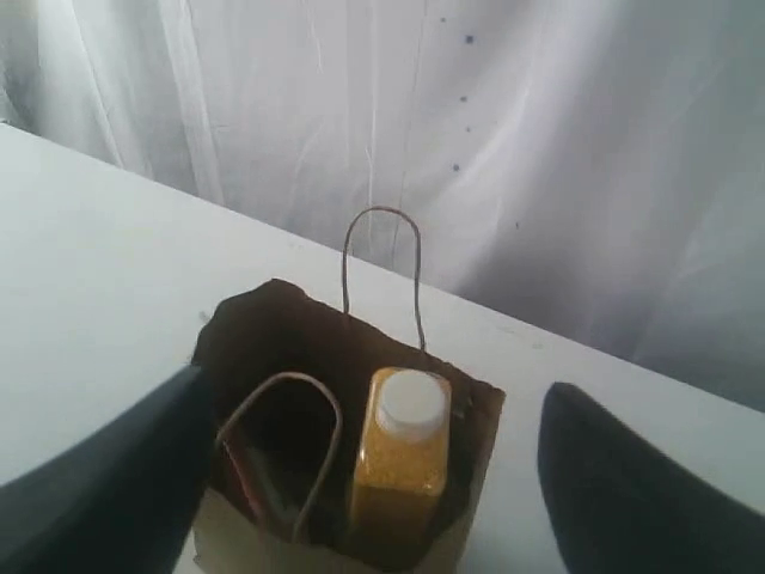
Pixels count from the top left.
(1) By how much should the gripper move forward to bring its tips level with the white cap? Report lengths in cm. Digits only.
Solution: 19.0
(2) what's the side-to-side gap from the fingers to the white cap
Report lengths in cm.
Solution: right 2.0
